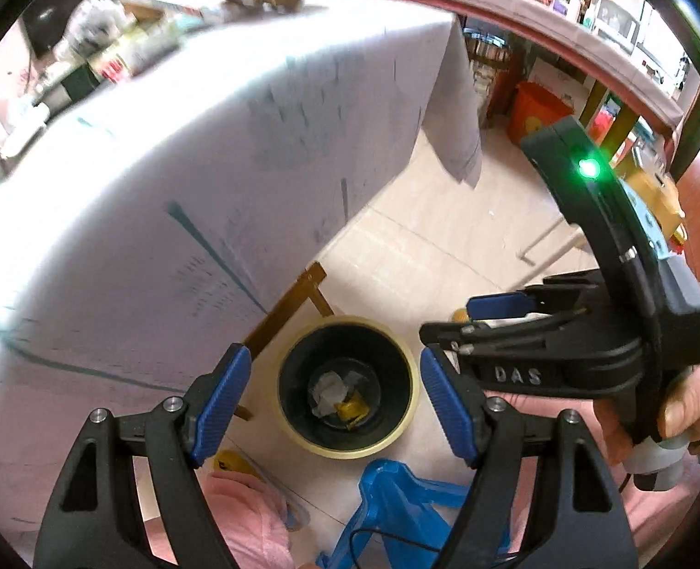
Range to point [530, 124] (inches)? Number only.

39.0

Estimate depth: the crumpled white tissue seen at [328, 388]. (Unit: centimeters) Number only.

65.7

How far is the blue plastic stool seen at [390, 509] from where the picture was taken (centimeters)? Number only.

46.3

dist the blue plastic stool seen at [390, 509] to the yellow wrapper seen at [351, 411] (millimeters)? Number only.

266

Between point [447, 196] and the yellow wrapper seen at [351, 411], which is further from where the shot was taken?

point [447, 196]

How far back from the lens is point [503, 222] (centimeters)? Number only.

96.1

